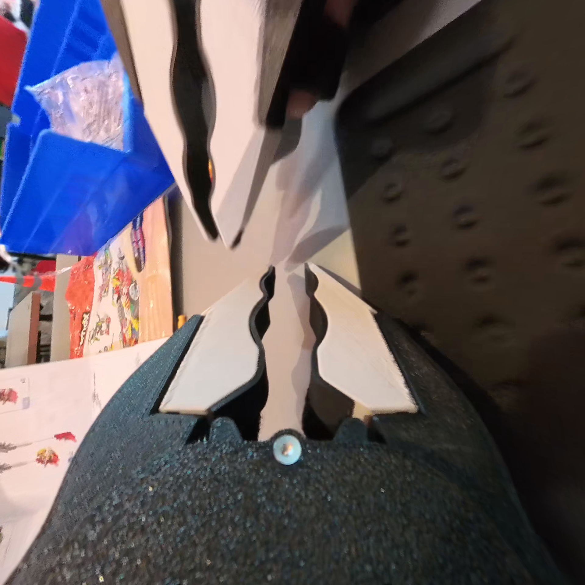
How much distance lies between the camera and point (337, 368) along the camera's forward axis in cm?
7.3

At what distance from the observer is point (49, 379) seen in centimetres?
31.9

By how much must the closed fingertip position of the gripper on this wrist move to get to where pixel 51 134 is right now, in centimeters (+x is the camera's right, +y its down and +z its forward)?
(-18.0, -10.2, 3.1)

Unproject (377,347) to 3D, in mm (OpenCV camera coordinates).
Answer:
(28, 18, 80)

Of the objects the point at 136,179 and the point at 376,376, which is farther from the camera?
the point at 136,179

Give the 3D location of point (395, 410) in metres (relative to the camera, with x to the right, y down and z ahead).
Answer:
(0.026, 0.030, 0.062)

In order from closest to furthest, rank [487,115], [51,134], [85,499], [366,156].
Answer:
1. [85,499]
2. [487,115]
3. [366,156]
4. [51,134]

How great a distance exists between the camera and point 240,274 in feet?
0.645

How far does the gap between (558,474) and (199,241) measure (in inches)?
10.06

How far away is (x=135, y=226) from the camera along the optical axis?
282 mm

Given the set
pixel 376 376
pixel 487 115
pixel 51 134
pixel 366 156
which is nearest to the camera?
pixel 376 376

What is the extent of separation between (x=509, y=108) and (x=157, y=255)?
0.874 feet

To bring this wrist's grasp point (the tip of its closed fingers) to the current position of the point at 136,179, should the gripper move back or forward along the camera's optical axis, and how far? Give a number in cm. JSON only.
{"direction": "forward", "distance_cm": 10.0}

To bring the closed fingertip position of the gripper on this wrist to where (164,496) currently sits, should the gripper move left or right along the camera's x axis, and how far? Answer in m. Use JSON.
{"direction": "left", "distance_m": 0.023}

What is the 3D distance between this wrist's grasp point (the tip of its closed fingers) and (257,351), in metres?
0.082

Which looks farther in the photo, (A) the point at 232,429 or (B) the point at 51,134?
(B) the point at 51,134

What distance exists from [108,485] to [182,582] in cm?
2.5

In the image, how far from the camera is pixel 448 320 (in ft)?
0.317

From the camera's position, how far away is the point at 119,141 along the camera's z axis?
250 millimetres

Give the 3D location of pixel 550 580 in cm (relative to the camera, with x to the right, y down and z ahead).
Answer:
(4.1, 4.6, 3.9)

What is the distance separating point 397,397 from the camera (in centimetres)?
6.5

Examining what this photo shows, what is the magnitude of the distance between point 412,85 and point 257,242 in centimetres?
12.5

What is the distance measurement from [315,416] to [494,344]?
0.100m

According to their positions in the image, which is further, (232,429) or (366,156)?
(366,156)

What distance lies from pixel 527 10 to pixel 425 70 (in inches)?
1.32

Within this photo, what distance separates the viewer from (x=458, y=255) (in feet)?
0.316

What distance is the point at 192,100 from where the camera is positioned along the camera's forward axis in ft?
0.351
